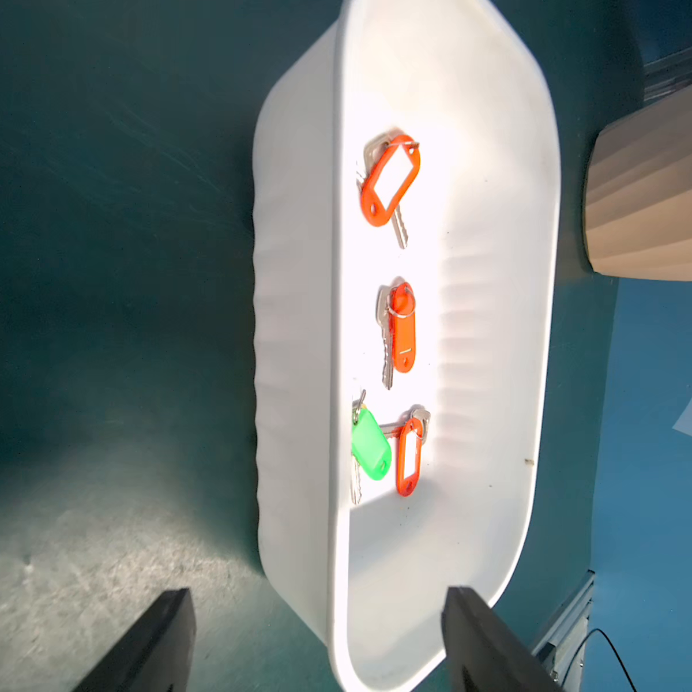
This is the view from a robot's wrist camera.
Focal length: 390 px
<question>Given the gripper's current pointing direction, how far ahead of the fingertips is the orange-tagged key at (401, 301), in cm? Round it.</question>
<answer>14 cm.</answer>
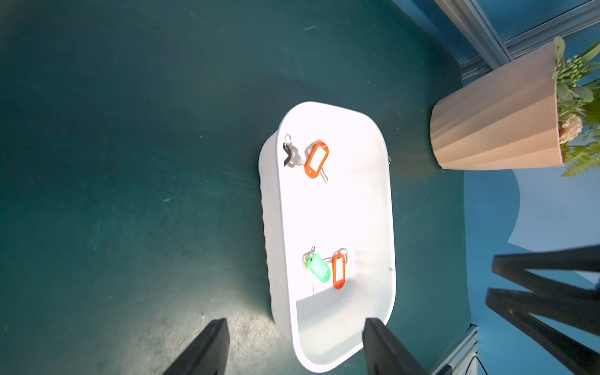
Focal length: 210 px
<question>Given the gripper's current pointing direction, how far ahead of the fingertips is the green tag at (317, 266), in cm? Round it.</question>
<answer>14 cm.</answer>
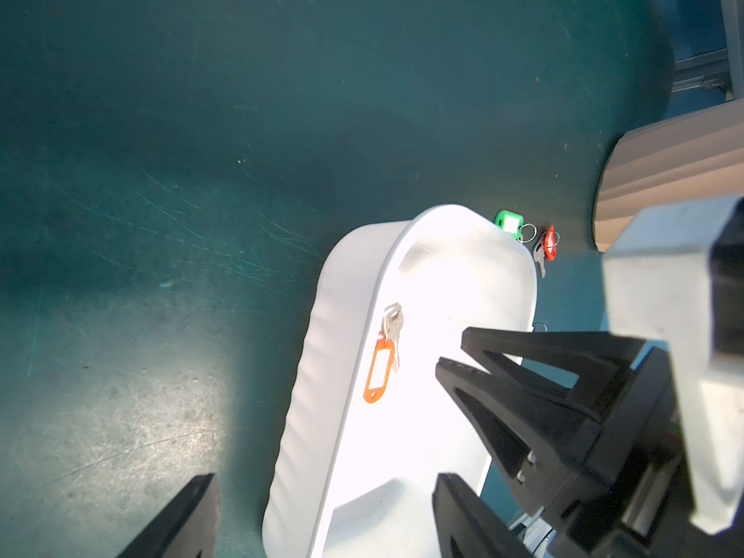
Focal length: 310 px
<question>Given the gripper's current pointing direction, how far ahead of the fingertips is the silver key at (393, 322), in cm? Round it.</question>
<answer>13 cm.</answer>
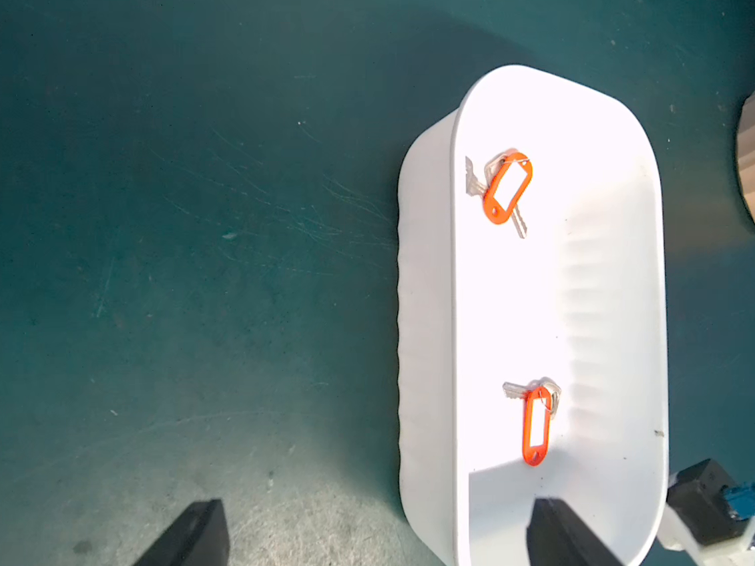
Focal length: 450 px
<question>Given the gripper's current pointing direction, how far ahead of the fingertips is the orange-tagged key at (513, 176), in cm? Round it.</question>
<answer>20 cm.</answer>
